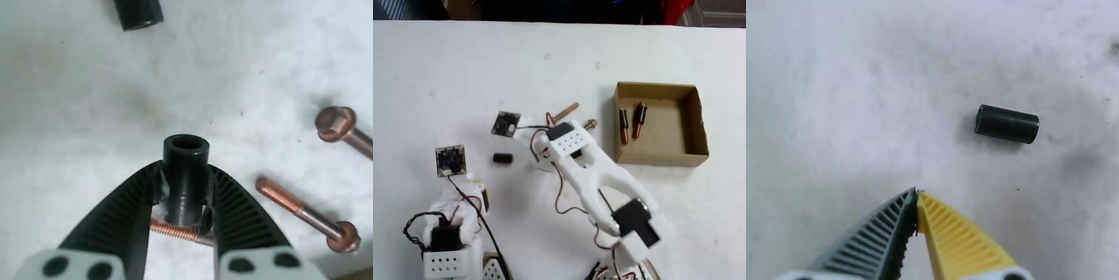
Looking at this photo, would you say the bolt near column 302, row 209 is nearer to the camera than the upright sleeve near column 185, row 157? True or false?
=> False.
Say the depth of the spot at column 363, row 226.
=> 168 millimeters.
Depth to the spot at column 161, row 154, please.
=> 143 millimeters.
